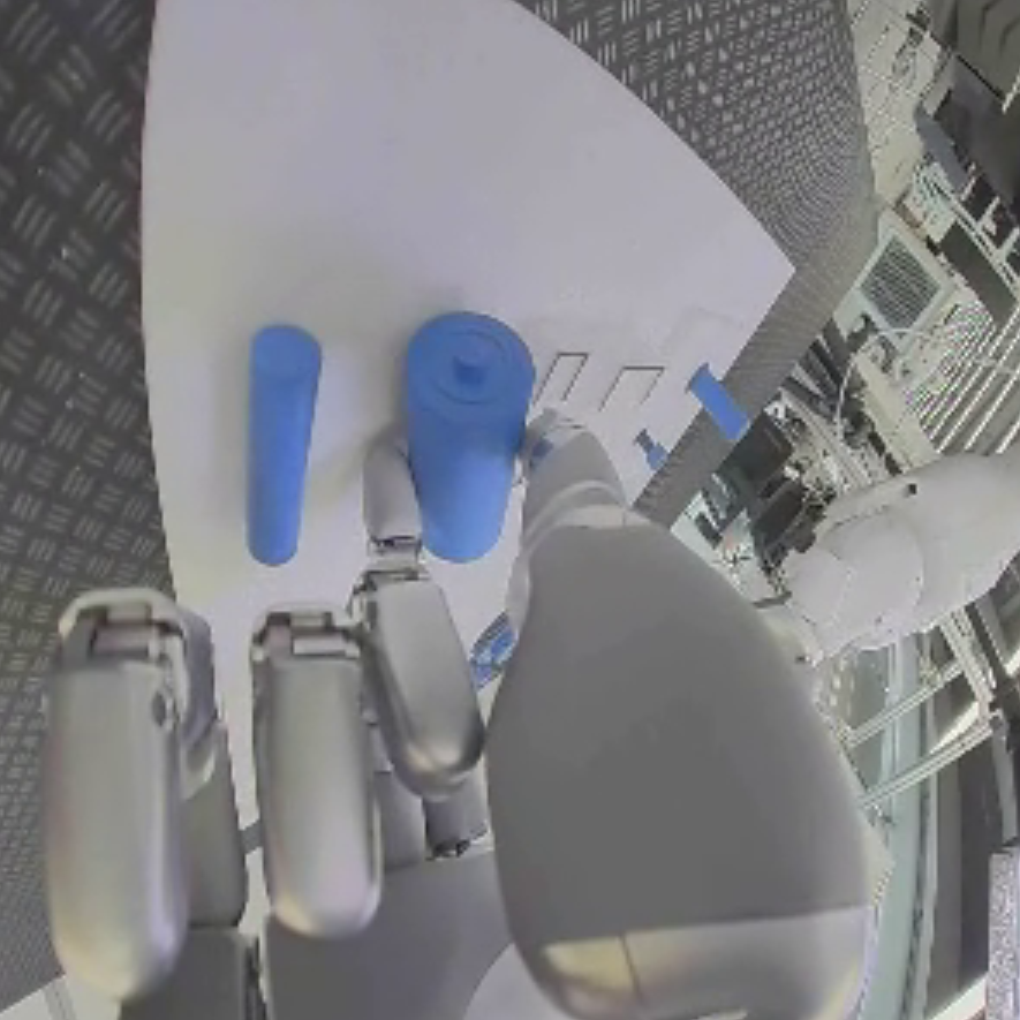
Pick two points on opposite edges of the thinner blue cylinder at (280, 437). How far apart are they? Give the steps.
True span ≈ 4.9 cm
Edge pixels: (274, 565), (286, 327)
Span in pixels = sqrt((286 - 274)^2 + (565 - 327)^2) = 238 px
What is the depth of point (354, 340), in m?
0.103
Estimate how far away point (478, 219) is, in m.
0.101
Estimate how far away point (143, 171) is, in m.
0.050
